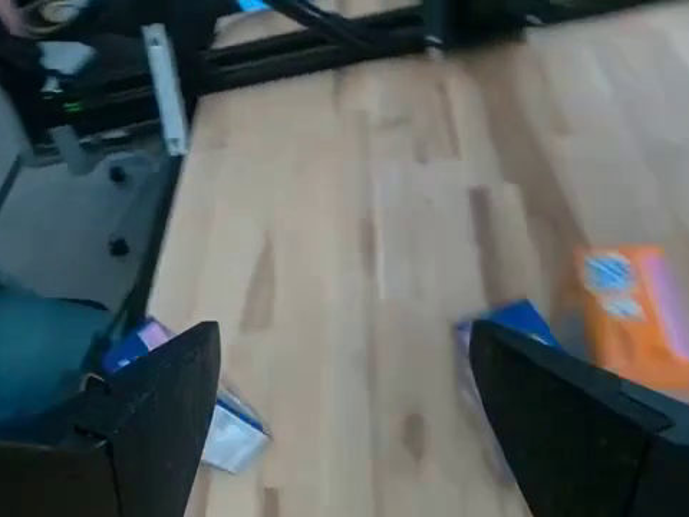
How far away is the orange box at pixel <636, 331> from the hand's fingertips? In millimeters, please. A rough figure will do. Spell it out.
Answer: One hundred eighty-two millimetres.
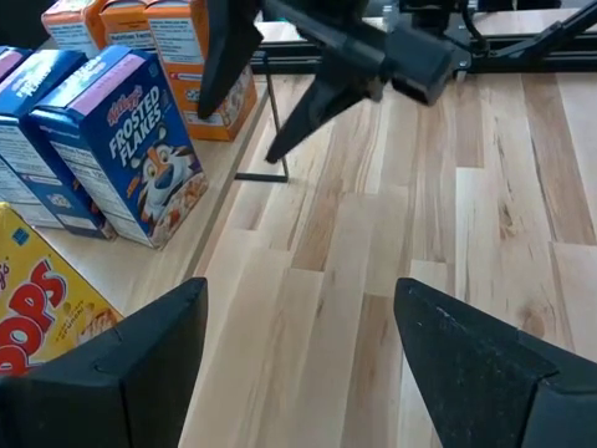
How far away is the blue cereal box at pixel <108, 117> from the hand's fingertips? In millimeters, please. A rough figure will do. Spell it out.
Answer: One hundred seventy-eight millimetres.
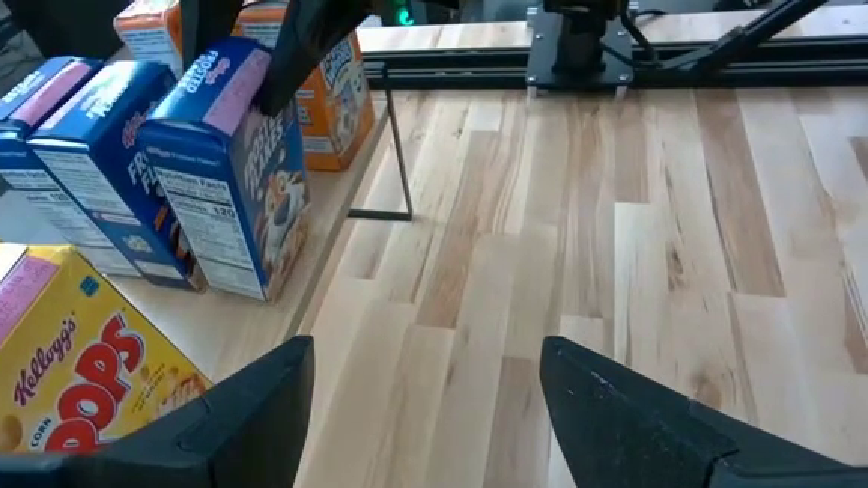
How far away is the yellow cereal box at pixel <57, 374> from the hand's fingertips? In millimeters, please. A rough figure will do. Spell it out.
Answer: One hundred forty-seven millimetres.
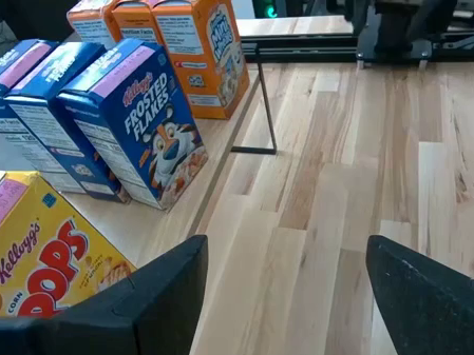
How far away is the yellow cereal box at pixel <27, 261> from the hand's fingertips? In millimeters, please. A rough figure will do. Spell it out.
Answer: One hundred forty-seven millimetres.
